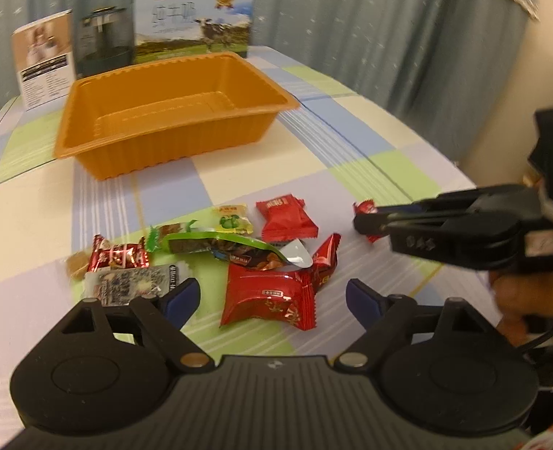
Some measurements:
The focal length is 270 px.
the surface at column 219, row 55/the surface at column 97, row 154 closer to camera - The surface at column 97, row 154
depth at the surface at column 199, row 181 - 275mm
distance camera to the surface at column 161, row 325 - 75mm
range the surface at column 209, row 229 to the surface at column 161, row 325 - 154mm
closest to lens, the surface at column 345, row 19 or the surface at column 293, row 343 - The surface at column 293, row 343
estimated depth of the surface at column 209, row 229 - 225mm
range the surface at column 345, row 19 to the surface at column 199, row 181 - 1046mm
